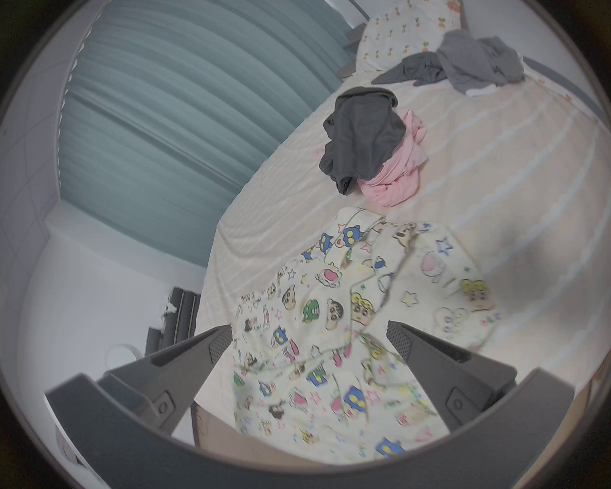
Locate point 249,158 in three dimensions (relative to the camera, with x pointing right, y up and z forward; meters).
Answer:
(-0.510, 0.783, 1.348)

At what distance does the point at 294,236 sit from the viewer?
464mm

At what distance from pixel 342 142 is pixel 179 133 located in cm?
155.0

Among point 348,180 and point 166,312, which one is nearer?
point 348,180

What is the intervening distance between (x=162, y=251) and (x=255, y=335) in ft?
8.394

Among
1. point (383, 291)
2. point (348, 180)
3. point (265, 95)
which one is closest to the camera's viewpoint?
point (383, 291)

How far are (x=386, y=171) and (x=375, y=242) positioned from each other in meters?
0.126

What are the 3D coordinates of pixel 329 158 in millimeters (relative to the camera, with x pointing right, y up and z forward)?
(63, 227, 399)

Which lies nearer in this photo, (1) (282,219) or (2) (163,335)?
(1) (282,219)

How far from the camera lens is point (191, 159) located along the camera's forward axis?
48.05 inches

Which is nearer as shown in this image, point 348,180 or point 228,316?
point 348,180

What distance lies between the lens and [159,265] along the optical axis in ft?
6.178

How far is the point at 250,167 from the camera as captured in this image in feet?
4.644

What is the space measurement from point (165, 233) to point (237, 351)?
2147 millimetres

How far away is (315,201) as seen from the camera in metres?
0.460

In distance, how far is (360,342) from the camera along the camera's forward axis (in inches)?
8.40

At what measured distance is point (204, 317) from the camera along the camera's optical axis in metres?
0.794

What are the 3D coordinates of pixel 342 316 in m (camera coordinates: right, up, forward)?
(0.060, -0.116, 0.252)

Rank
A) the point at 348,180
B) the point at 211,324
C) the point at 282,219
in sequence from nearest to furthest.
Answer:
the point at 348,180
the point at 282,219
the point at 211,324

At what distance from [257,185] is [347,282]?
931 mm

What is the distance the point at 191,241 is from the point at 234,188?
105.2 centimetres

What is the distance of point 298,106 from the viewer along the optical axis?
108.0cm

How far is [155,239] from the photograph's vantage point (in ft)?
5.853
